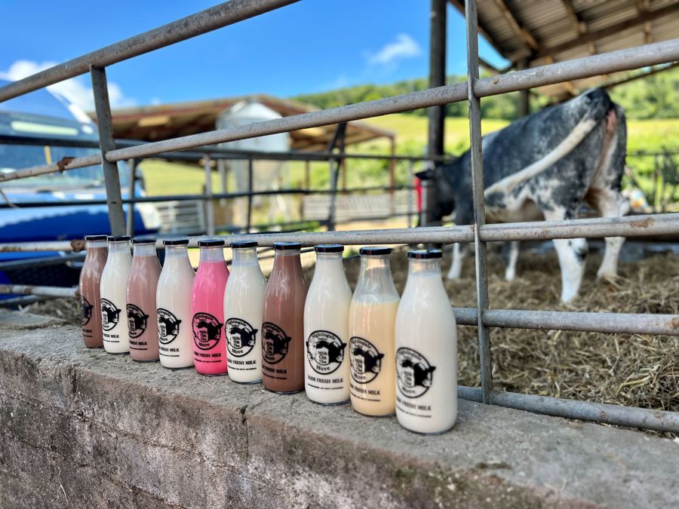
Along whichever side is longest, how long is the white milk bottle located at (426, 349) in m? close to 0.29 m
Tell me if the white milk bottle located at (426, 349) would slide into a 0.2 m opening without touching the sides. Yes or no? Yes.
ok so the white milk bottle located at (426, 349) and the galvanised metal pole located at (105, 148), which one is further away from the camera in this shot Probably the galvanised metal pole.
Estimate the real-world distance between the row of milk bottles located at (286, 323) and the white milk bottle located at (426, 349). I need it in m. It comes to 0.27 m.
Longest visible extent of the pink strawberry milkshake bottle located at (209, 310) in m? Approximately 0.26 m.
